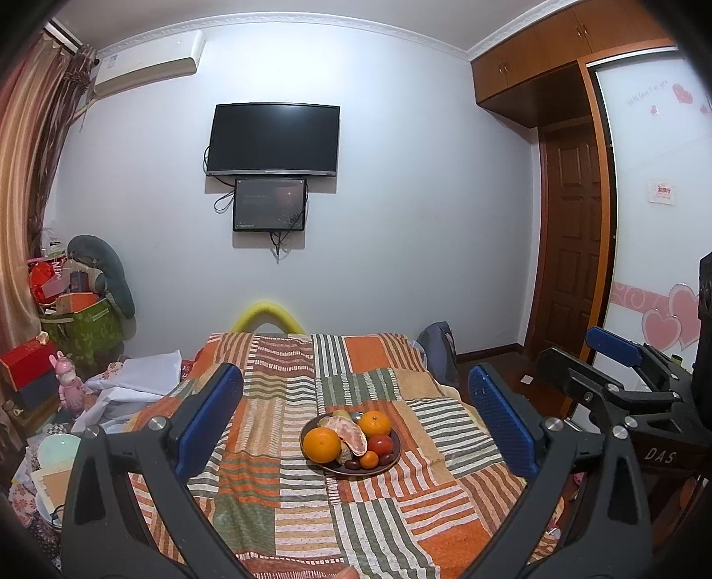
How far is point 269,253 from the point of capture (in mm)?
1460

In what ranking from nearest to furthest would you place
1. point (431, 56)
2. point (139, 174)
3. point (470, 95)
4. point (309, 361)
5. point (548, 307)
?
1. point (309, 361)
2. point (139, 174)
3. point (431, 56)
4. point (470, 95)
5. point (548, 307)

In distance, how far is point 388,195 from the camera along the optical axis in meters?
1.571

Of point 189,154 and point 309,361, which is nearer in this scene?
point 309,361

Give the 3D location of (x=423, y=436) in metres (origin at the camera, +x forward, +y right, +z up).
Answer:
(0.490, 0.136, -0.306)

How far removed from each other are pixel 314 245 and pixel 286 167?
0.463m

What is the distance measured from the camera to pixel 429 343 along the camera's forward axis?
5.364 feet

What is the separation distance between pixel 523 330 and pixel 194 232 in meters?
2.593

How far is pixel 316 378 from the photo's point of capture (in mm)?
704

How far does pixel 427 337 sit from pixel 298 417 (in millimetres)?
1261

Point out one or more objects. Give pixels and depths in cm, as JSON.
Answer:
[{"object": "TV", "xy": [273, 140], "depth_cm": 126.7}, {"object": "brown door", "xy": [574, 240], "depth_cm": 154.3}, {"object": "red tomato", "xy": [380, 444], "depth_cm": 42.8}, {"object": "striped patchwork cloth", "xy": [285, 498], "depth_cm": 32.1}]

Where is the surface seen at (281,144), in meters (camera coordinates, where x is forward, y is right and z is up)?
(1.283, -0.405, 0.760)

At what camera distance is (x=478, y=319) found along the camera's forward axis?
195.5cm

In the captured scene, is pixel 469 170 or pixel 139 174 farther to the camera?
pixel 469 170

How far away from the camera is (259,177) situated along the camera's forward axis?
1.304 m

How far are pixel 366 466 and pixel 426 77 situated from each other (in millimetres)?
2119

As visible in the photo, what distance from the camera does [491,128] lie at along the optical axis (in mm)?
1667

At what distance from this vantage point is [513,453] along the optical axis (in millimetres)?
64
